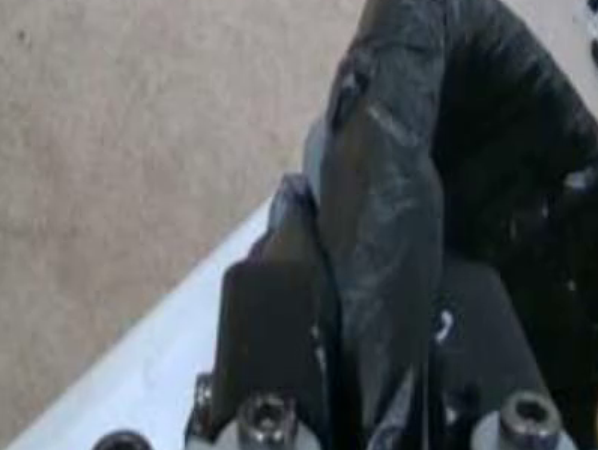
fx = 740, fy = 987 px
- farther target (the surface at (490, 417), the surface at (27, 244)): The surface at (27, 244)
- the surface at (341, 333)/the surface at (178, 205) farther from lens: The surface at (178, 205)
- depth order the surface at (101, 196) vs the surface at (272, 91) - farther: The surface at (272, 91)
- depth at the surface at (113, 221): 0.634 m
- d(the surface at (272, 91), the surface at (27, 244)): 0.348 m
